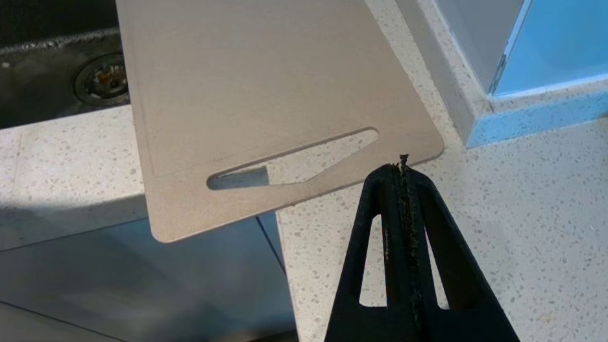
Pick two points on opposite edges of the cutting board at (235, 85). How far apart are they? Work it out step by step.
Physical size ≈ 25.4 cm
Endpoints: (132, 102), (397, 60)
Apparent size = sqrt((397 - 132)^2 + (102 - 60)^2) = 268 px
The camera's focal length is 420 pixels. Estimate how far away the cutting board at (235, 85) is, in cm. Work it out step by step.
Depth = focal length * physical size / apparent size = 420 * 25.4 / 268 = 39.8 cm
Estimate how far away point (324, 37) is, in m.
0.42
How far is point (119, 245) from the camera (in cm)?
43.7
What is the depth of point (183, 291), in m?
0.61
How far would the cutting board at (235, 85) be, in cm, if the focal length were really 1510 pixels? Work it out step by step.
Depth = focal length * physical size / apparent size = 1510 * 25.4 / 268 = 143.1 cm
